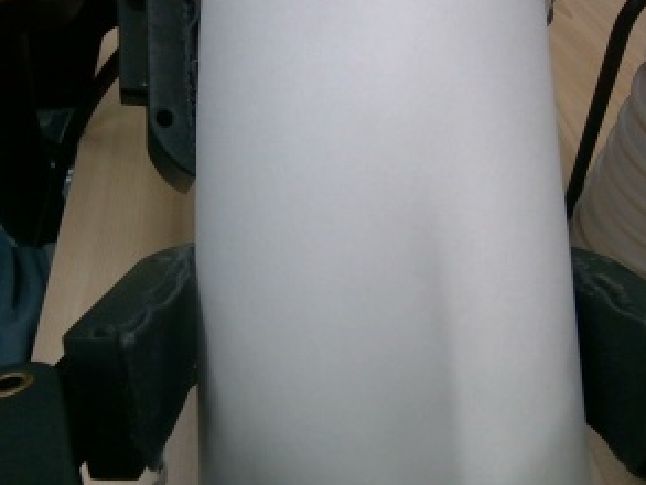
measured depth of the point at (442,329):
6.6 cm
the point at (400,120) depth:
6.8 cm
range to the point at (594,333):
7.7 cm
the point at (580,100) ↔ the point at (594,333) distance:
30.5 cm
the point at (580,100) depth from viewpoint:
32.7 cm
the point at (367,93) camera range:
6.9 cm
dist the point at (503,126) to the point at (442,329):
3.2 cm
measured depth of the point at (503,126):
7.2 cm
